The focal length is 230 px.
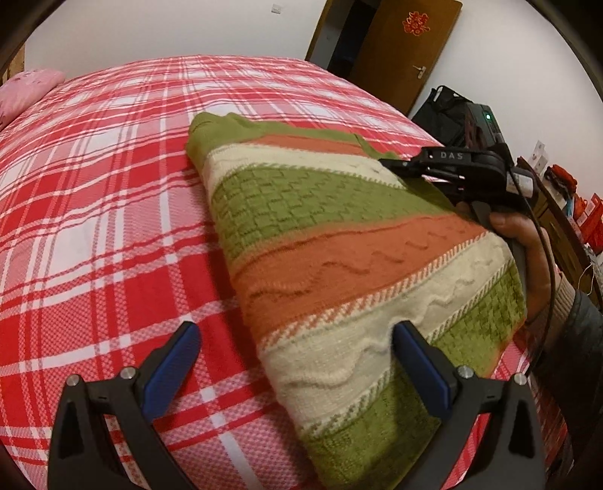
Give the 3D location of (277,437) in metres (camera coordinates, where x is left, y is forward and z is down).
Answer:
(0.008, 0.084, 0.085)

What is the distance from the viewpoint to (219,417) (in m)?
0.086

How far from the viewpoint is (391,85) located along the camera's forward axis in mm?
1742

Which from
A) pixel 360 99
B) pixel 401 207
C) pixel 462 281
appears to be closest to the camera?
pixel 462 281

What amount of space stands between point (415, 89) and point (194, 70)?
215.2 cm

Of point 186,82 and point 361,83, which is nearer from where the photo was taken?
point 186,82

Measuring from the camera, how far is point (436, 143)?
532mm

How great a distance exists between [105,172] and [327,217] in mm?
210

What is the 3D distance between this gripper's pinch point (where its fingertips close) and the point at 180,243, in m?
0.086

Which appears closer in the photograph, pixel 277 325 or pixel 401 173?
pixel 277 325

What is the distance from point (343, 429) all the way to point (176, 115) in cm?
35.2

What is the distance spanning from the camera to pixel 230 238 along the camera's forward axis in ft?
0.348

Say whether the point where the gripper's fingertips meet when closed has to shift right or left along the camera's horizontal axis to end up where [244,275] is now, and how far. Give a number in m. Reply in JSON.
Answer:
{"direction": "left", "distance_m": 0.021}

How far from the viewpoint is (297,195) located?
118mm

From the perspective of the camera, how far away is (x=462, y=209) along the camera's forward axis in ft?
0.612

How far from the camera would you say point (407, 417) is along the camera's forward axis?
0.081 m

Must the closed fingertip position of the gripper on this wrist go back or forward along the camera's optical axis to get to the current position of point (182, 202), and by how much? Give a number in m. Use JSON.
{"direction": "forward", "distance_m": 0.026}

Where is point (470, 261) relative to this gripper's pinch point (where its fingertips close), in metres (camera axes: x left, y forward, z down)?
(-0.128, 0.001, -0.032)

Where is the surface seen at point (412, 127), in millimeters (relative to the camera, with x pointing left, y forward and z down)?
(-343, 531, -378)

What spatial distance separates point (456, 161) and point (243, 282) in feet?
0.622

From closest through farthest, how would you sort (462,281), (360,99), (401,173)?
1. (462,281)
2. (401,173)
3. (360,99)

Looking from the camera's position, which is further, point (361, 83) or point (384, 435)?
point (361, 83)

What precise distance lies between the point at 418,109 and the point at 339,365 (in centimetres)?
251.8

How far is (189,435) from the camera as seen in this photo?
7.5 centimetres

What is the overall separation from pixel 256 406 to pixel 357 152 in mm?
229

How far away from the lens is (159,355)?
77 millimetres

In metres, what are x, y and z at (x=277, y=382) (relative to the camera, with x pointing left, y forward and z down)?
(0.006, 0.077, 0.047)
